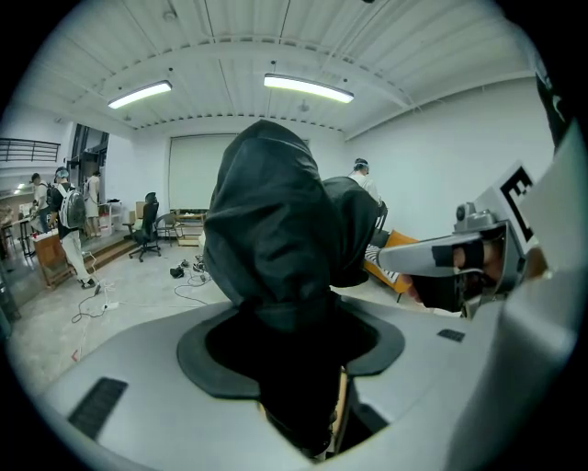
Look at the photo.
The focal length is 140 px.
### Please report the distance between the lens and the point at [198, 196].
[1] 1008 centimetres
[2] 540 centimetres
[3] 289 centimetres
3

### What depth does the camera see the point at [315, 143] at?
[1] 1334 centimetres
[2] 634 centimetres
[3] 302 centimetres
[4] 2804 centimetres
3

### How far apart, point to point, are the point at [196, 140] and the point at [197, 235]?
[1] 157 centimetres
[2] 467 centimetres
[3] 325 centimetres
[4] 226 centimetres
4

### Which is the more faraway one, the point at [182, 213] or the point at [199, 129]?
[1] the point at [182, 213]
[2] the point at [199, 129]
1

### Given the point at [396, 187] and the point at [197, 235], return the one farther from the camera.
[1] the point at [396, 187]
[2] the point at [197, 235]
2

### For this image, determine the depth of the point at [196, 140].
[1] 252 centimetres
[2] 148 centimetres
1

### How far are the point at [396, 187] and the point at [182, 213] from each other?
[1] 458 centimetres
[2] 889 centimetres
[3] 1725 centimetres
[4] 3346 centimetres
1

